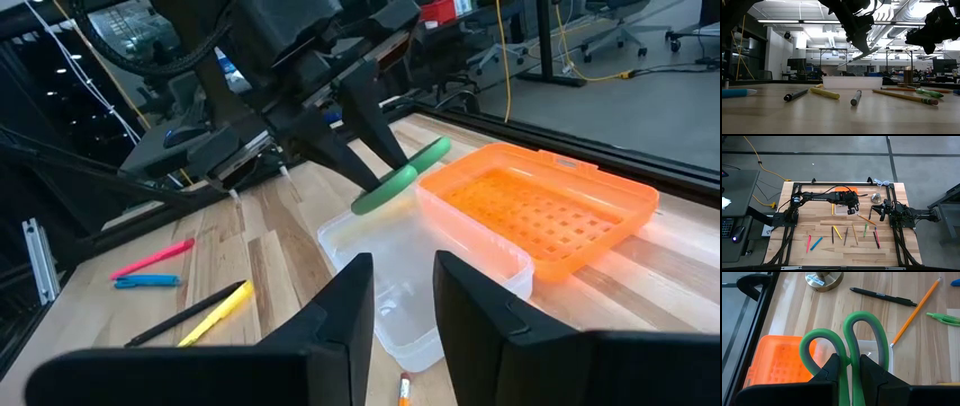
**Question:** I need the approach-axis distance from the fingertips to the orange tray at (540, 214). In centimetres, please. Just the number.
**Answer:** 25.0

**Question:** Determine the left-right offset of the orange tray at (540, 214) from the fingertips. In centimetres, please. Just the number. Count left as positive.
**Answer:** -16.8

